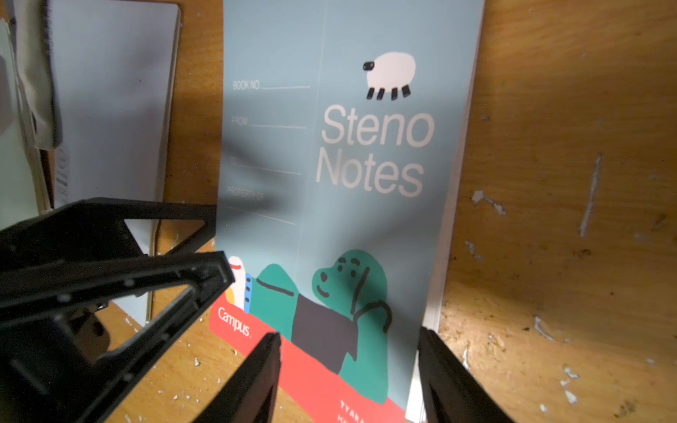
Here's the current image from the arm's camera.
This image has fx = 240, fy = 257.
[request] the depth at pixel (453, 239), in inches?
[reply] About 4.7 inches
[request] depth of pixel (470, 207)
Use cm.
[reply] About 11.4 centimetres
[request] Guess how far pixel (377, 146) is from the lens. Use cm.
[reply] About 11.8 centimetres
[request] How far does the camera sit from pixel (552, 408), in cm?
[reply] About 10.8 centimetres
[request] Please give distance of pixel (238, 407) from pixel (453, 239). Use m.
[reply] About 0.106 metres
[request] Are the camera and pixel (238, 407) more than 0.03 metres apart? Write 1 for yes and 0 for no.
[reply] 1
